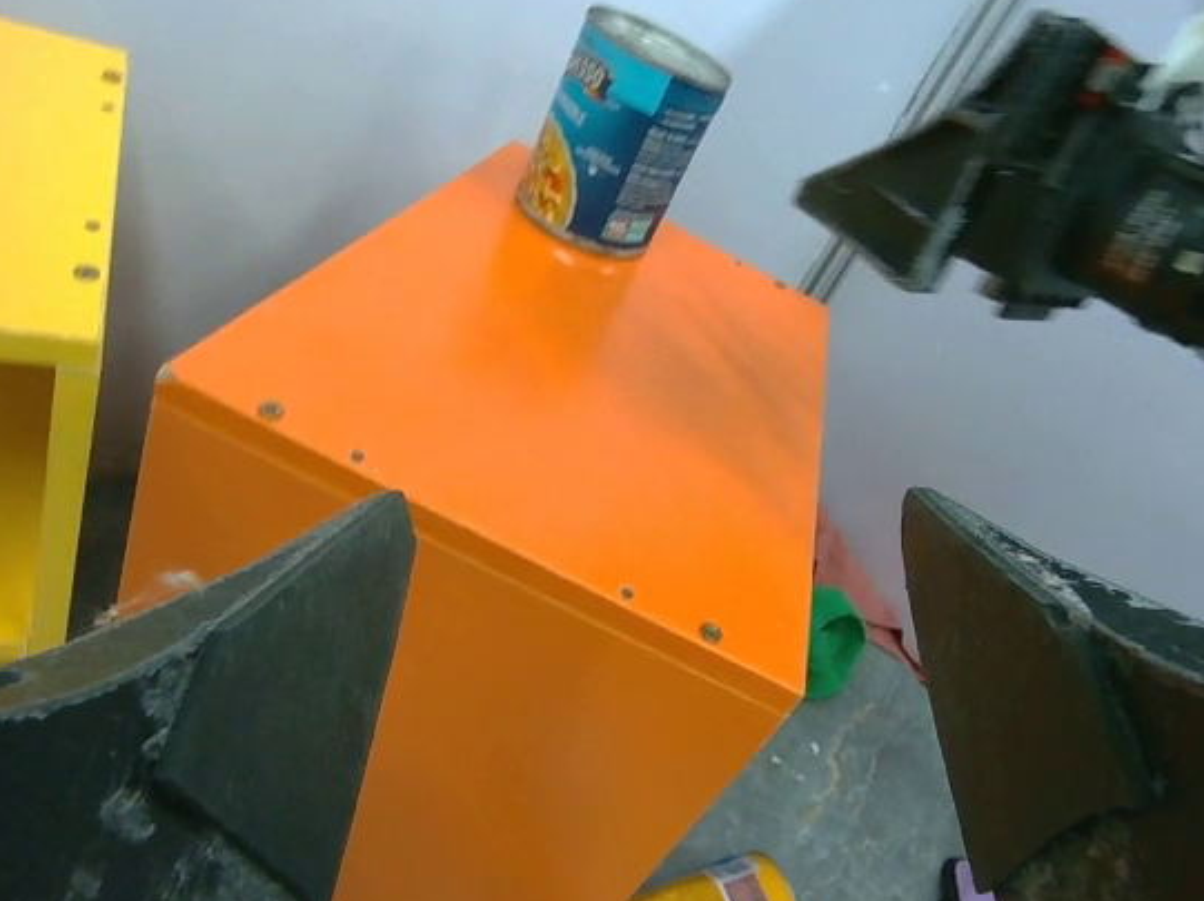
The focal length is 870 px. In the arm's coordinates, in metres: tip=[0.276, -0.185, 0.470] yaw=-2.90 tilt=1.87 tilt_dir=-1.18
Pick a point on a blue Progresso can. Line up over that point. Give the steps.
Blue Progresso can: pixel (639, 94)
Going straight down, the gripper lands at: (451, 851)
Offset right in the picture ≈ -0.006 m (measured in the arm's xy plane; from this camera angle, the point appears right of the landing spot)
Offset up in the picture ≈ 0.335 m
Picture right, in the arm's axes = (cos(yaw), sin(yaw)) = (cos(-2.90), sin(-2.90)) = (-0.971, -0.239)
Picture up, in the arm's axes = (-sin(yaw), cos(yaw)) = (0.239, -0.971)
Move = offset right × picture right + offset up × picture up = -0.006 × (-0.971, -0.239) + 0.335 × (0.239, -0.971) = (0.086, -0.324) m
Target = tip + move = (0.276, -0.185) + (0.086, -0.324) = (0.362, -0.509) m
Distance to move = √(0.086² + (-0.324)²) = 0.335 m
Already lined up (within 0.02 m)? 0.335 ≥ 0.02, so no
